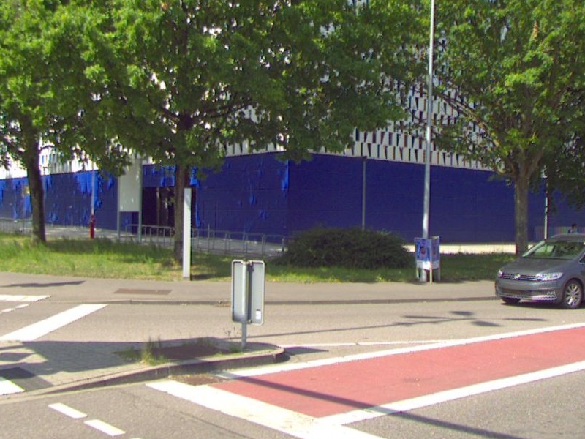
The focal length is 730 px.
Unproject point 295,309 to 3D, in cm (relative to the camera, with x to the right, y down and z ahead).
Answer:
(4, 175, 1460)

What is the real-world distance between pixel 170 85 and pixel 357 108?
5.62 m

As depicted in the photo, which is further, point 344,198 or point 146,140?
point 344,198

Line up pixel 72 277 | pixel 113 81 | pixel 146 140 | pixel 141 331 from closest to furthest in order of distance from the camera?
pixel 141 331 < pixel 72 277 < pixel 113 81 < pixel 146 140

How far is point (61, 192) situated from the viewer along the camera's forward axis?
57.2m

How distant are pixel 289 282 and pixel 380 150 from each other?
78.8 ft

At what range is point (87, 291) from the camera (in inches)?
640

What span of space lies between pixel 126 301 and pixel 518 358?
342 inches

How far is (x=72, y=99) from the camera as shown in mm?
19749

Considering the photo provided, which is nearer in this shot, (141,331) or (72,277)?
(141,331)

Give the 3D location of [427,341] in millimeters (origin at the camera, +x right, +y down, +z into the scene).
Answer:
(1895, 1664, 10361)

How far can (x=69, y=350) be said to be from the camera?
828 centimetres

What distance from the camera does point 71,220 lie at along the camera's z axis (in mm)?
54042

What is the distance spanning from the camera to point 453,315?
14.0 metres

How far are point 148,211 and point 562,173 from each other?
3290 centimetres

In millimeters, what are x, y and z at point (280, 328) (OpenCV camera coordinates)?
(-193, 1664, 11408)

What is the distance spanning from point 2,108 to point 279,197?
16873 mm

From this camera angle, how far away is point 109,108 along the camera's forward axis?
19.7 metres

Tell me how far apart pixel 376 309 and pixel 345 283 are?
474cm

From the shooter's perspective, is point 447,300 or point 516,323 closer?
point 516,323

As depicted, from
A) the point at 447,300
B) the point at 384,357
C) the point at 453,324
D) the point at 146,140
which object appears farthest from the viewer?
the point at 146,140

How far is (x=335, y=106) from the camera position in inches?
865

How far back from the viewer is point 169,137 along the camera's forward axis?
22015mm
